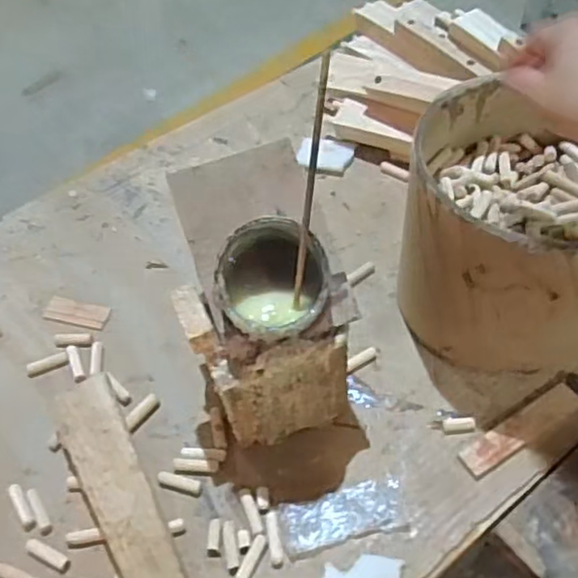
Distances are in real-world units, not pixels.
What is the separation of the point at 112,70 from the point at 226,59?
1.491 ft

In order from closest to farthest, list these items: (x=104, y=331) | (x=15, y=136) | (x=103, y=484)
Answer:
(x=103, y=484) → (x=104, y=331) → (x=15, y=136)

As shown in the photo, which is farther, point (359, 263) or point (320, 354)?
point (359, 263)

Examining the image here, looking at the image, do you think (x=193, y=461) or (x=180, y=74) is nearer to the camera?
(x=193, y=461)

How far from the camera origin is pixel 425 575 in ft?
1.636

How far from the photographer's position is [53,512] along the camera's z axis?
0.552m

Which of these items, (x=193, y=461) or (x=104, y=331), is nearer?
(x=193, y=461)

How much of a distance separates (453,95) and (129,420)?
41.9 centimetres

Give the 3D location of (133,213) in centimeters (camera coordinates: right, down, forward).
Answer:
(-18.7, -9.1, 77.0)

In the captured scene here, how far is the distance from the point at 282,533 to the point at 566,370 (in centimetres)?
30.9

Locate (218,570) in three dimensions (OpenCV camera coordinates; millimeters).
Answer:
(-58, 232, 516)

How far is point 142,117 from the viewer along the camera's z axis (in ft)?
7.445

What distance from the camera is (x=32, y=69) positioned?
246.4 cm

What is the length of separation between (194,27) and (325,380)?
247.5 centimetres

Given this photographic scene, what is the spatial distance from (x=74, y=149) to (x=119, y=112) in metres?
0.227

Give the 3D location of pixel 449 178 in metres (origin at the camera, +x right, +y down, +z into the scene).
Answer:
(0.146, -0.101, 0.569)

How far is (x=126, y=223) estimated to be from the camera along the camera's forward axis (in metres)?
0.761

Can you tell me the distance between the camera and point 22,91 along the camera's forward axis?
238.8cm

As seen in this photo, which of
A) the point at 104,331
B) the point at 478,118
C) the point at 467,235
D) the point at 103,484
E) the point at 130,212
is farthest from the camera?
the point at 130,212

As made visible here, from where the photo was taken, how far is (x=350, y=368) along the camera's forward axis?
0.617 m

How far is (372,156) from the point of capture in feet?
2.625

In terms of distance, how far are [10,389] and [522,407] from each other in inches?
19.36

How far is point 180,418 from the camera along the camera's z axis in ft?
1.969
